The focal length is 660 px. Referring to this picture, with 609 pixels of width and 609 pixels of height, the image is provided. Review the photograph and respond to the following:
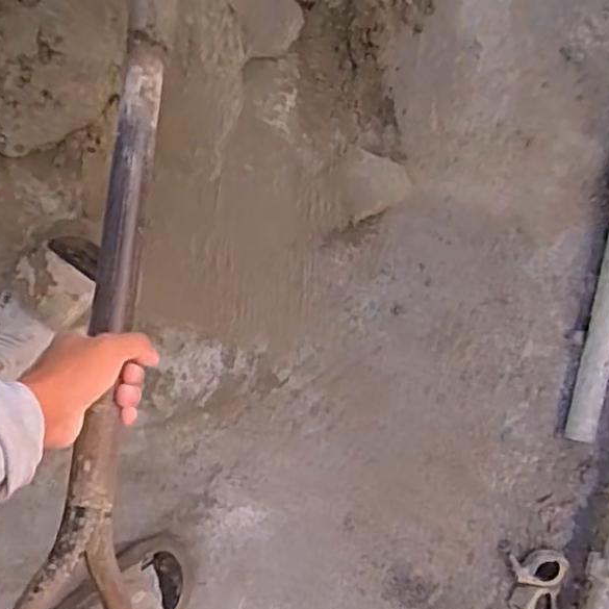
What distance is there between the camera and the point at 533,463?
3.637ft

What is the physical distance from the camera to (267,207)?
1076 mm

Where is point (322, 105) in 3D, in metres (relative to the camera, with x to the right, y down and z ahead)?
(0.029, -0.317, 1.090)

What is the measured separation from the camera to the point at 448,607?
42.62 inches

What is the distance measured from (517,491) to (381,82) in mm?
725

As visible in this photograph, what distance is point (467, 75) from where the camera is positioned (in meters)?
1.121

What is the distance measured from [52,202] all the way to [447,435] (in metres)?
0.739

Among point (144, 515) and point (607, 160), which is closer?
point (144, 515)

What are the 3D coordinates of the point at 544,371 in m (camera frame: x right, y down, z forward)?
(0.415, 0.116, 1.123)

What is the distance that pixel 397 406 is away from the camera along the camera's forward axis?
1092mm

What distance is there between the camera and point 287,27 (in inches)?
42.54

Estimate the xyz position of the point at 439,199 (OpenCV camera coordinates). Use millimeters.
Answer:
(226, -173, 1112)

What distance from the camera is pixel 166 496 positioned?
3.424ft

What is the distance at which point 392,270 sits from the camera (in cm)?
109.2

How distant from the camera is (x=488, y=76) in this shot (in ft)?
3.683

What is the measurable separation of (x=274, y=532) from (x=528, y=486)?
44.3 centimetres

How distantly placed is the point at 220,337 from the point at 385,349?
272mm

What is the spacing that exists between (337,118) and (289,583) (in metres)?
0.766

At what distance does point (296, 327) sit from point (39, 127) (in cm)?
49.1
